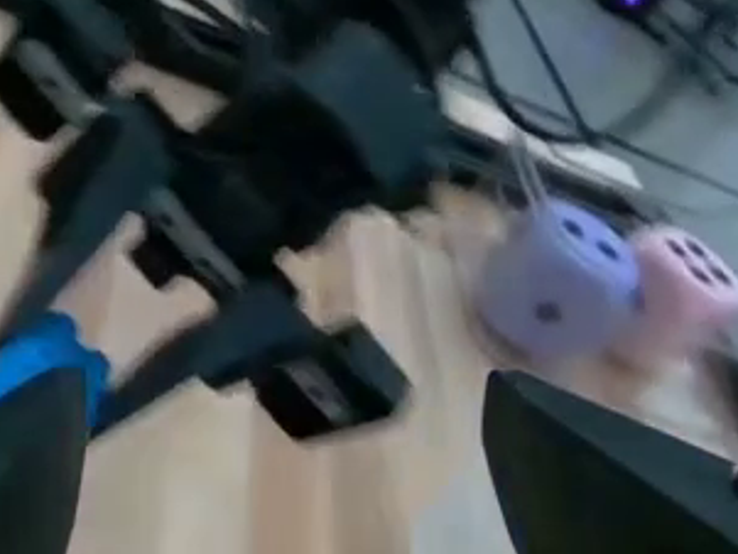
Estimate depth: the point at 464,143.
1) 75.2 centimeters
2) 143.6 centimeters
3) 39.4 centimeters
1)
depth of the point at 636,302
1) 62.2 centimeters
2) 127.6 centimeters
3) 30.3 centimeters
4) 14.8 centimeters
1)
Tell me whether the point at 579,99 is closer to the camera than the point at 704,297.
1) Yes
2) No
2)
